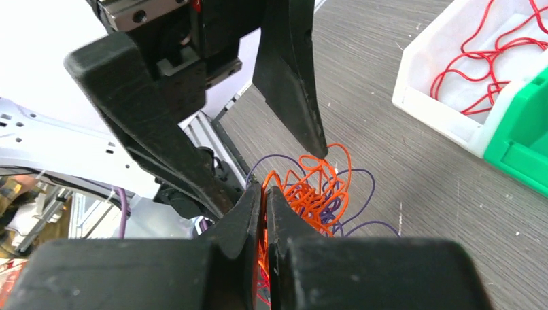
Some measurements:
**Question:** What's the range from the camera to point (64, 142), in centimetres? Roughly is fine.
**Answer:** 33 centimetres

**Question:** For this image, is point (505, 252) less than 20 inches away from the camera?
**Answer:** yes

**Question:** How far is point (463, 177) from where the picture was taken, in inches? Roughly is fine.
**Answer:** 12 inches

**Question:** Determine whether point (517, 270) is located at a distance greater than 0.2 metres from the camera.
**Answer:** yes

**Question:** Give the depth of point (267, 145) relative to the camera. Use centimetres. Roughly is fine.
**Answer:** 51 centimetres

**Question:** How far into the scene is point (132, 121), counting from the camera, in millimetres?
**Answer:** 117 millimetres

